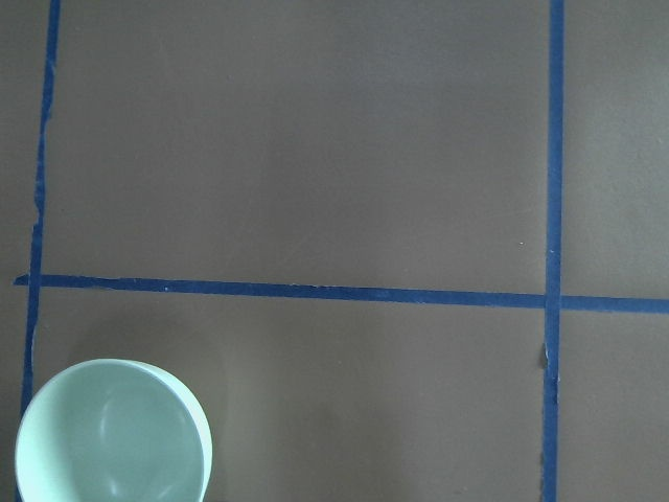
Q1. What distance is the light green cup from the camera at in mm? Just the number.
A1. 375

